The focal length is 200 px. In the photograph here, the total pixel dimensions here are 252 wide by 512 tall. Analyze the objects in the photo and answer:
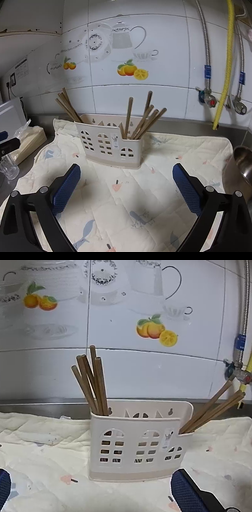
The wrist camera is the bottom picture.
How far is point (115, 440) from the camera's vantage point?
31.5 cm

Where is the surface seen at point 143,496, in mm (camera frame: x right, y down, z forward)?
(38, 196, 322)

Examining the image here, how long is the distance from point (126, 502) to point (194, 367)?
13.45 inches

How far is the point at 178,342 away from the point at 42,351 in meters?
0.297

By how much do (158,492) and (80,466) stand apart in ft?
0.540

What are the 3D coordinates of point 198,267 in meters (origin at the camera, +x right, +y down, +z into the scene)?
(0.182, -0.284, 0.391)

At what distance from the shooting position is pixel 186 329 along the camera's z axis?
436mm

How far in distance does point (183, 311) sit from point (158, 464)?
1.081 ft

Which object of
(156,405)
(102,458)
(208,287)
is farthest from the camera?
(208,287)

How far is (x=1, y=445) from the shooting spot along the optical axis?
1.119 feet

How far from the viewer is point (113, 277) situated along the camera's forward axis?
357 millimetres

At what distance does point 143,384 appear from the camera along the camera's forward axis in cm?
45.4

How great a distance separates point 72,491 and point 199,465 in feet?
0.971

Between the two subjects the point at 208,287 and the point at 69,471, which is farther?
the point at 208,287

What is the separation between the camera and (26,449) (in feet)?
1.186

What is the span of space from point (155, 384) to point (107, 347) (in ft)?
0.461

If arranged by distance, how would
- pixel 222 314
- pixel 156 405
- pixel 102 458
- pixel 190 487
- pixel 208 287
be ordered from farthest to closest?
pixel 222 314, pixel 208 287, pixel 156 405, pixel 102 458, pixel 190 487

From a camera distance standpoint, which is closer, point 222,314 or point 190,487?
point 190,487

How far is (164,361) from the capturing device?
0.448 metres

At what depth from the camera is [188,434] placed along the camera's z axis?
13.67 inches

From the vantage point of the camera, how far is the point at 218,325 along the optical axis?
454mm

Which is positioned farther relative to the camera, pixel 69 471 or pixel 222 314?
pixel 222 314

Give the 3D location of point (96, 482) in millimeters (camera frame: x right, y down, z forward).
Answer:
(-51, 179, 339)
